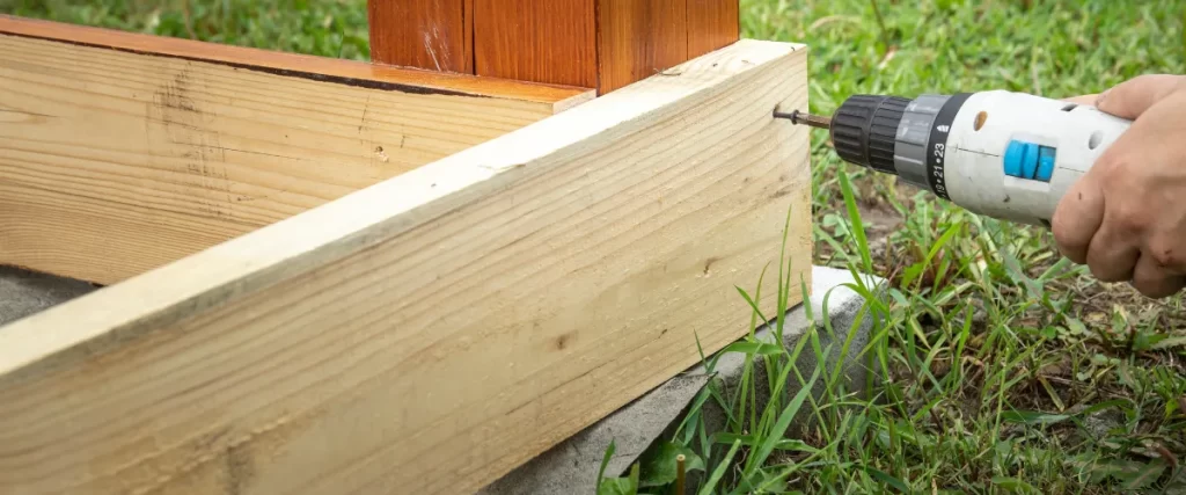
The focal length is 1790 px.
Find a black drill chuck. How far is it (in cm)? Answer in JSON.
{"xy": [869, 130], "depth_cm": 98.3}
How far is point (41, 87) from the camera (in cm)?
109.6
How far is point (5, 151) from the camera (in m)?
1.120
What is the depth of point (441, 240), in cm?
83.5
